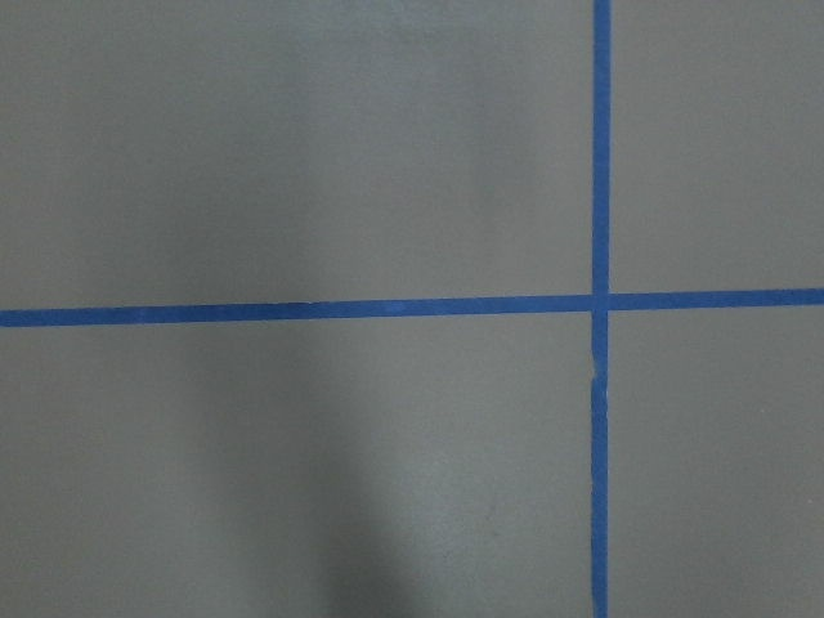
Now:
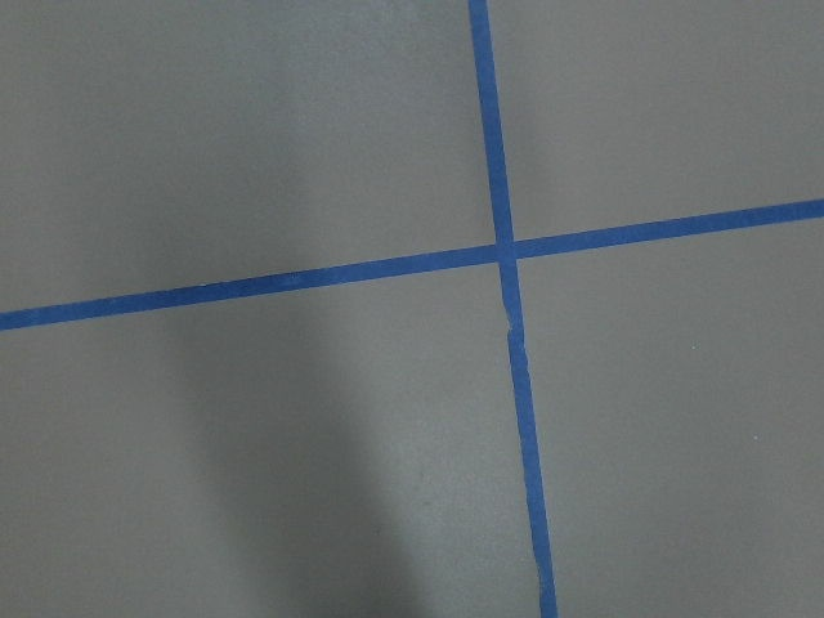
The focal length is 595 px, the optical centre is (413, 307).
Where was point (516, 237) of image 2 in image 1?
[612, 290]
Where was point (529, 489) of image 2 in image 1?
[594, 530]
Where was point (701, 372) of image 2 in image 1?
[767, 436]
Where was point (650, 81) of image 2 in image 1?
[751, 160]
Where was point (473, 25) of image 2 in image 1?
[594, 89]
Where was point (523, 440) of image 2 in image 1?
[594, 483]
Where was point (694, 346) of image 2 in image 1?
[763, 411]
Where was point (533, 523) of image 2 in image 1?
[594, 563]
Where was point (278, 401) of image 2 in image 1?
[366, 420]
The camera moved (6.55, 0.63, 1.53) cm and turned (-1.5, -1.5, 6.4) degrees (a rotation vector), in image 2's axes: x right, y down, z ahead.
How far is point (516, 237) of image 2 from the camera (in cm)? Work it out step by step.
Match in image 1: (612, 290)
Lens distortion: small
With the camera's turn undone = (612, 290) rotated by (1.5, 1.5, -6.4) degrees = (626, 251)
Parallax in x = 626 - 516 = 110 px
Pixels from centre = 626 - 413 = 213 px
Depth = (focal length × move right - pixels from centre × move ahead) / parallax = (595 × 6.55 - 213 × 1.53) / 110 = (3897.25 - 325.89) / 110 = 3571.36 / 110 = 32.5 cm
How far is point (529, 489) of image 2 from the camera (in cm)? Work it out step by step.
Match in image 1: (594, 530)
Lens distortion: small
With the camera's turn undone = (594, 530) rotated by (1.5, 1.5, -6.4) degrees = (632, 492)
Parallax in x = 632 - 529 = 103 px
Pixels from centre = 632 - 413 = 219 px
Depth = (focal length × move right - pixels from centre × move ahead) / parallax = (595 × 6.55 - 219 × 1.53) / 103 = (3897.25 - 335.07) / 103 = 3562.18 / 103 = 34.6 cm
